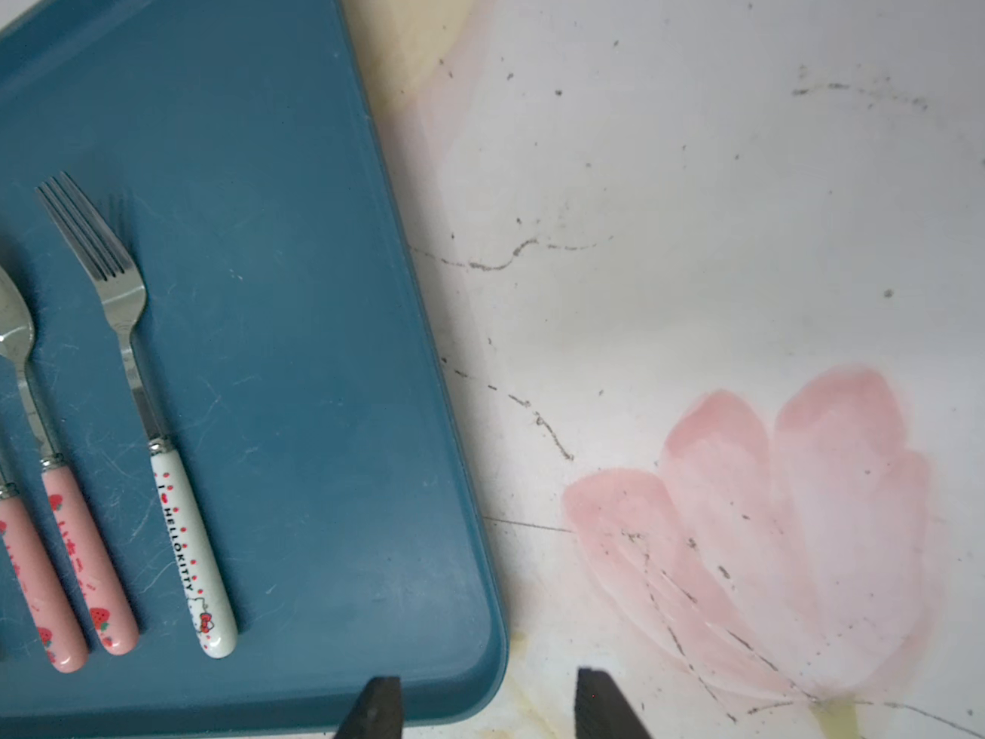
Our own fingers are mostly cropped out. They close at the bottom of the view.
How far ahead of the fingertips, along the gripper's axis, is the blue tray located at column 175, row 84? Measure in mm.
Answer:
148mm
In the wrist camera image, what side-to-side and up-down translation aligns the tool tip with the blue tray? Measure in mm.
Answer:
left 112mm, up 105mm
